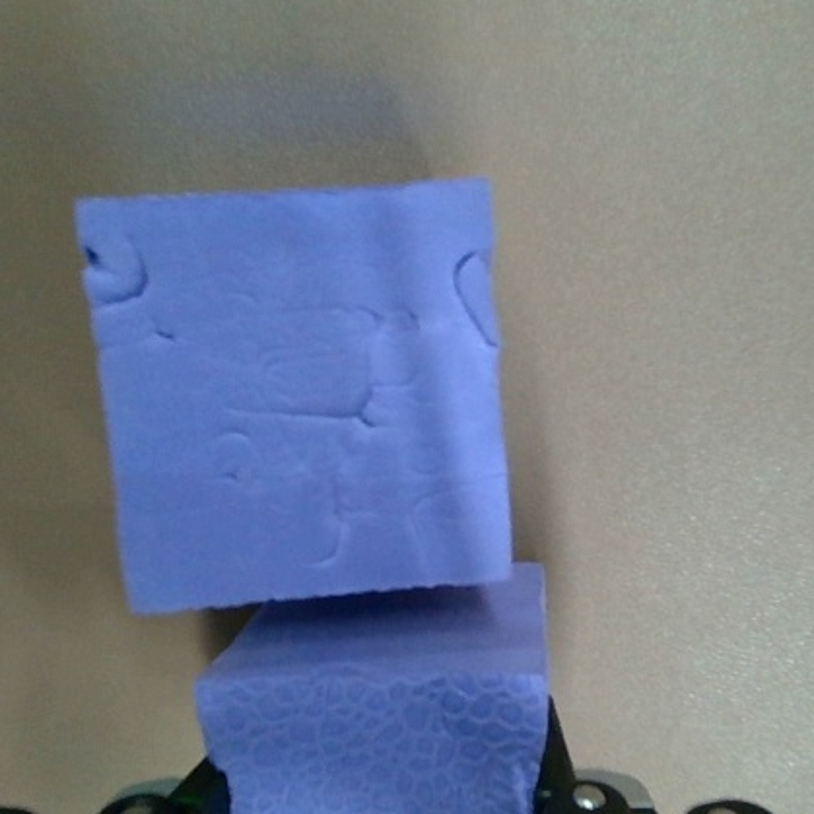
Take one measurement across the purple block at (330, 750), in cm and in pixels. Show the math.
True size ~ 5.4 cm
Endpoints: (209, 756), (545, 741)
Size in pixels = sqrt((545 - 209)**2 + (756 - 741)**2) = 336 px
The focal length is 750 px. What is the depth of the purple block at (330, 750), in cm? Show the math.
Depth = focal length * true size / size in pixels = 750 * 5.4 / 336 = 12.1 cm
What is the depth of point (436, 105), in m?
0.164
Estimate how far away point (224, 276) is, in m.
0.107
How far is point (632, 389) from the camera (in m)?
0.170
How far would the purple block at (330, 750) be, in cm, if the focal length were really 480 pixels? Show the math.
Depth = focal length * true size / size in pixels = 480 * 5.4 / 336 = 7.7 cm
